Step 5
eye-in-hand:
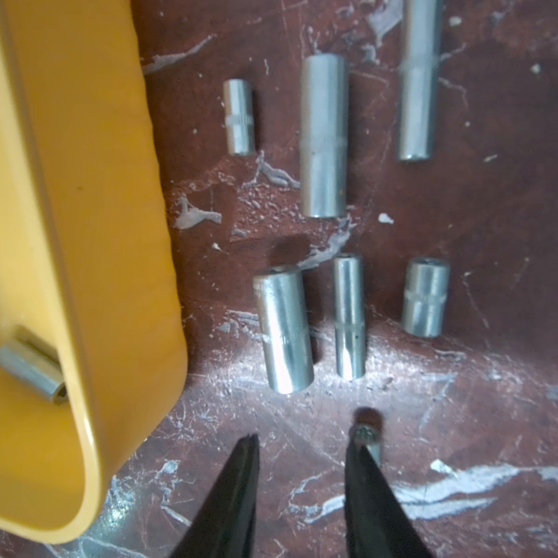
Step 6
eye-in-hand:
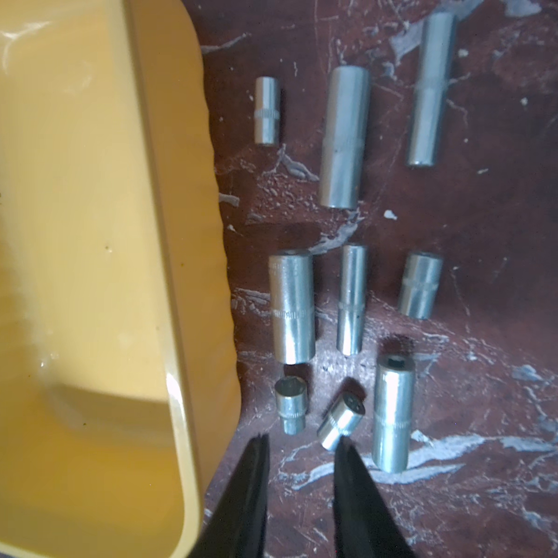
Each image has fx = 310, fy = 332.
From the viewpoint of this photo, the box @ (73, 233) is 17.6cm away.
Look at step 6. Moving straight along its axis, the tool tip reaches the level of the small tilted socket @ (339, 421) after 4.3cm.
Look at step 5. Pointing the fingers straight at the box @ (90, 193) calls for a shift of 6.7cm left and 6.5cm up.
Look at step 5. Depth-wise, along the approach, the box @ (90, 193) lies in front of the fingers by 3.7cm.
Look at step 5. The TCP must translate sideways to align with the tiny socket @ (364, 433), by 2.8cm right.
